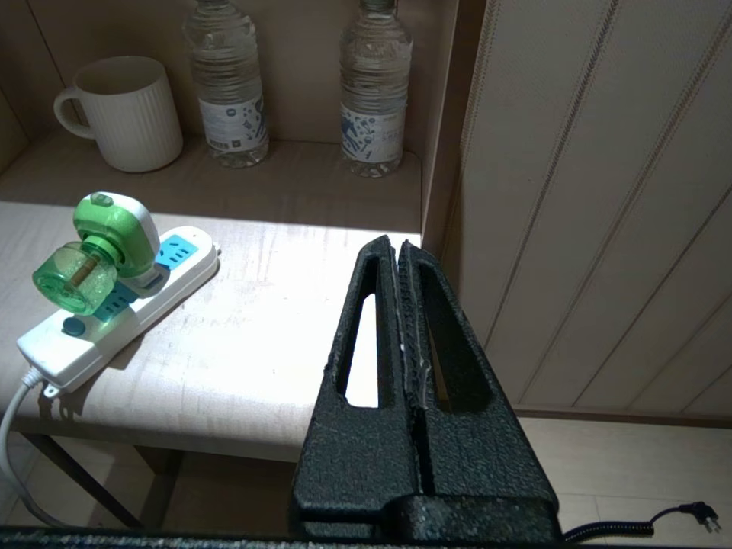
From the pale table at (245,336) to the white power strip at (119,309) it is 10.3 cm.
From the spot at (130,238) to the spot at (272,324) it is 13.4 cm.
From the spot at (264,148) to the spot at (120,89) it is 17.9 cm.
From the spot at (219,25) to the spot at (581,514) it is 120.8 cm.
